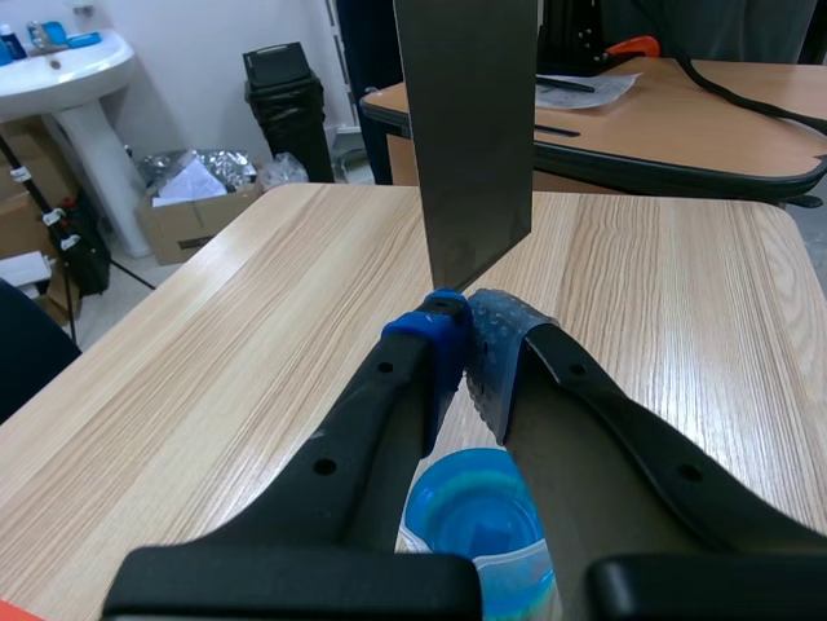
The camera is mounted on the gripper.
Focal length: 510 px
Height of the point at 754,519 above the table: 218 millimetres
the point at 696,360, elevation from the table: 0 millimetres
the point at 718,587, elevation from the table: 229 millimetres
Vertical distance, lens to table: 279 millimetres
